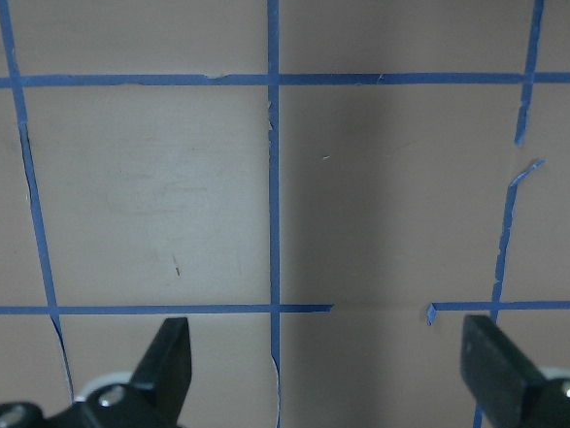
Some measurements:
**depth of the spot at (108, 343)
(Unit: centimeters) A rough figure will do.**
50 centimeters

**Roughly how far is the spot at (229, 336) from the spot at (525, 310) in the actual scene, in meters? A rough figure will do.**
0.32 meters

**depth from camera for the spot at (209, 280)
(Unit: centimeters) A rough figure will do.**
48 centimeters

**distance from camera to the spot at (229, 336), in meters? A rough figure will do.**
0.50 meters

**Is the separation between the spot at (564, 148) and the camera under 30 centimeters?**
no

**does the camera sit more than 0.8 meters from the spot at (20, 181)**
no

